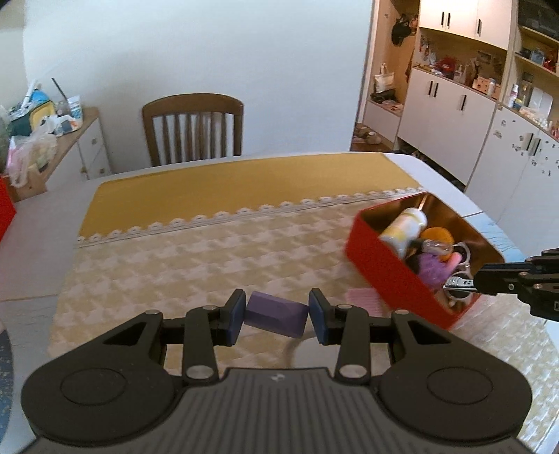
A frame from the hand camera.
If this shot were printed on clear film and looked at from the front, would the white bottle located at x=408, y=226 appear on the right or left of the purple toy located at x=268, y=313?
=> right
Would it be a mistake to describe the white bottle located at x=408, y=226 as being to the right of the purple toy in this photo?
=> no
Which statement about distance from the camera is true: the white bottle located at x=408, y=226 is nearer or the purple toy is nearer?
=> the purple toy is nearer
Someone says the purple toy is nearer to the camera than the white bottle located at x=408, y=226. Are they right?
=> yes
